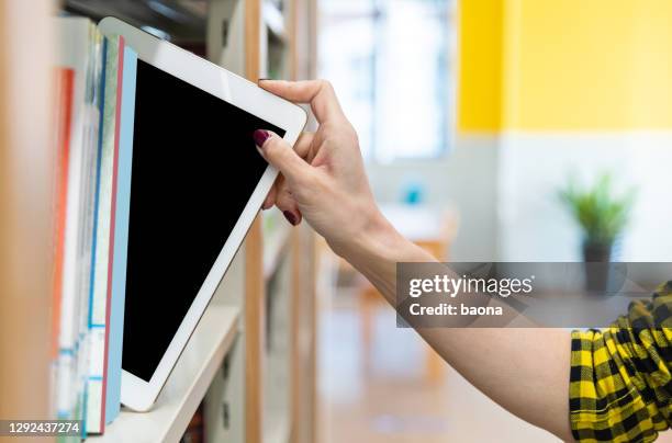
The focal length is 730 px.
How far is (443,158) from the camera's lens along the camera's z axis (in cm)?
483

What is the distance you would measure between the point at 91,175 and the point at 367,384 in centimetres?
265

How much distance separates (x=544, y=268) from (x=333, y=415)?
6.53 ft

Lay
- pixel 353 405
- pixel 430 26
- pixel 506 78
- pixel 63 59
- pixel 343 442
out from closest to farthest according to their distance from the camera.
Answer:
1. pixel 63 59
2. pixel 343 442
3. pixel 353 405
4. pixel 506 78
5. pixel 430 26

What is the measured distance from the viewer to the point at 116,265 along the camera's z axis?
45cm

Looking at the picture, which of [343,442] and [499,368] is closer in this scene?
[499,368]

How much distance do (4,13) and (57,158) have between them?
126 millimetres

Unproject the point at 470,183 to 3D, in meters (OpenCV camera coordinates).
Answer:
(0.88, -0.25, 4.77)

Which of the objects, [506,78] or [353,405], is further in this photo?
[506,78]

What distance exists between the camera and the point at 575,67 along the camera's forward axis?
2180mm

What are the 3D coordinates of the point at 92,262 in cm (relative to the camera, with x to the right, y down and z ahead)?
(-14, 2, 41)

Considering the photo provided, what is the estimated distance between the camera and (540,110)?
3.13m

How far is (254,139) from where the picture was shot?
535 millimetres

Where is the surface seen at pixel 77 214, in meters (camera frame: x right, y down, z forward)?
(-0.13, 0.00, 0.37)

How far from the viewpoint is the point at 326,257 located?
11.4 feet

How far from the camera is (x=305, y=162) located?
0.54 m

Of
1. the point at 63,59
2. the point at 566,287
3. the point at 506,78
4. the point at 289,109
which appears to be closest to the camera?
the point at 63,59

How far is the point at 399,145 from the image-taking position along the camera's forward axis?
4832mm

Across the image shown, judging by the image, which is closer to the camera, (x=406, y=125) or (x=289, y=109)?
(x=289, y=109)

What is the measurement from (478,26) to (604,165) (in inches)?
51.3

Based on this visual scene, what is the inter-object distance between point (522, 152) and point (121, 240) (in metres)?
3.84

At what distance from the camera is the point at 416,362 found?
3.25 m

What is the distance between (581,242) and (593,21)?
60 cm
